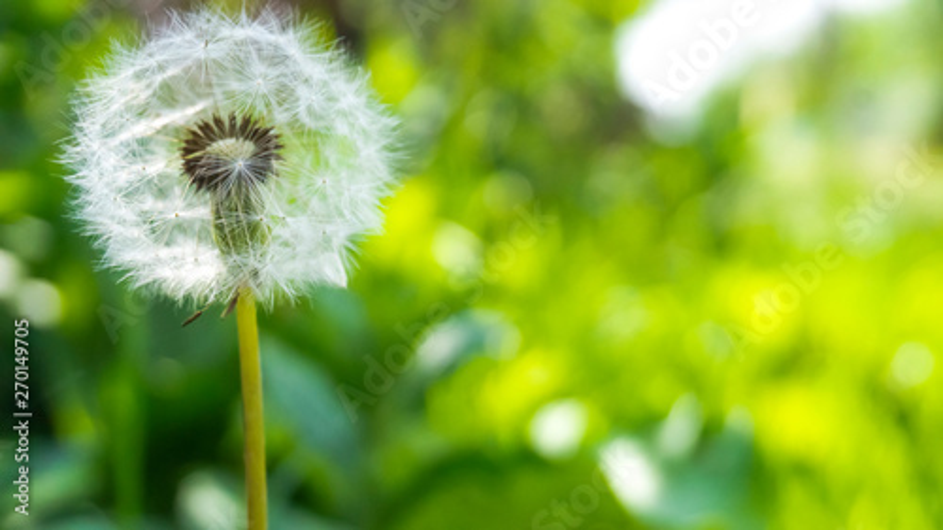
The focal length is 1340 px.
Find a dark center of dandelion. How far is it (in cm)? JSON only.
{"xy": [234, 183], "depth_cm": 18.1}
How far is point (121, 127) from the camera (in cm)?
21.4
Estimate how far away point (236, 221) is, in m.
0.18
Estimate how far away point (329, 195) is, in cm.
21.6
